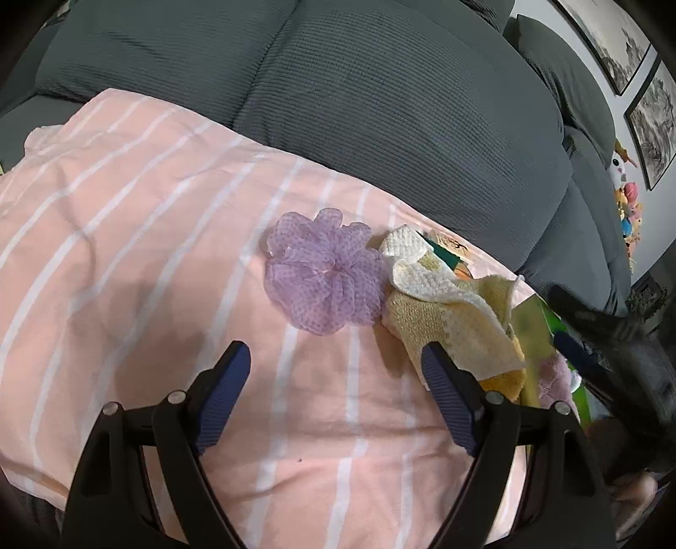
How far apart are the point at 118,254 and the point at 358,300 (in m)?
0.206

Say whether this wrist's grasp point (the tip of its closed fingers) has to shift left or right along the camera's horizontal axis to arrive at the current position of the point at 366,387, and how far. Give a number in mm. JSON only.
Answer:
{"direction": "right", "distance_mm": 23}

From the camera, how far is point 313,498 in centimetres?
11.6

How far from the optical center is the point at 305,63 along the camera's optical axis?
26.0 cm

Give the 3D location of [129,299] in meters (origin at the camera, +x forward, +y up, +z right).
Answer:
(0.141, -0.016, -0.149)

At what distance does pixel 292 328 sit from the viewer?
196 millimetres

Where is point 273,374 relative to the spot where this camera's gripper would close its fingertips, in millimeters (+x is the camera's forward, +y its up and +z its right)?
(35, -32, -44)

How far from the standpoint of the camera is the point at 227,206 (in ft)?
0.791

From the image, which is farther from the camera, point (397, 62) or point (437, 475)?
point (397, 62)

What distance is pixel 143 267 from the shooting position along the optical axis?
0.526ft

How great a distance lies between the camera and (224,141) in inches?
12.16

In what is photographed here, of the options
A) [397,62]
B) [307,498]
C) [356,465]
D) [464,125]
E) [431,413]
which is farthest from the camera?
[464,125]

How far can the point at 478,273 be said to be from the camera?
0.405 meters

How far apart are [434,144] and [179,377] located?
407 mm

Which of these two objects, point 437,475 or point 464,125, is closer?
point 437,475

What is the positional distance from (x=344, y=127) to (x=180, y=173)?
22.6 cm

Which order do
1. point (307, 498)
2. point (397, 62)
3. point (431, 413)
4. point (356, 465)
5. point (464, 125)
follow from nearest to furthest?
1. point (307, 498)
2. point (356, 465)
3. point (431, 413)
4. point (397, 62)
5. point (464, 125)

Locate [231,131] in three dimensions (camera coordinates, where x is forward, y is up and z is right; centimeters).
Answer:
(32.2, 21.8, -15.9)

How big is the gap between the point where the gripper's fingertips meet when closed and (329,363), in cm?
6.9

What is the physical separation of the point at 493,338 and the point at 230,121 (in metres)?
0.426

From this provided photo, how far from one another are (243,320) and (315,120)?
11.33 inches

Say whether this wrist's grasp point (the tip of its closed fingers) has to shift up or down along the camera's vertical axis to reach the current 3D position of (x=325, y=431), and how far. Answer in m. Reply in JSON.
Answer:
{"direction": "down", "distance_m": 0.071}

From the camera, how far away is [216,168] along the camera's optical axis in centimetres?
27.0

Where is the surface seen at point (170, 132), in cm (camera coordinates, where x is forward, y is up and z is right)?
(24.7, 18.7, -21.7)

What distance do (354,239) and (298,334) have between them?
10.2 centimetres

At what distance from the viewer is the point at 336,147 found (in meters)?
0.346

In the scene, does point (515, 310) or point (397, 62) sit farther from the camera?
point (515, 310)
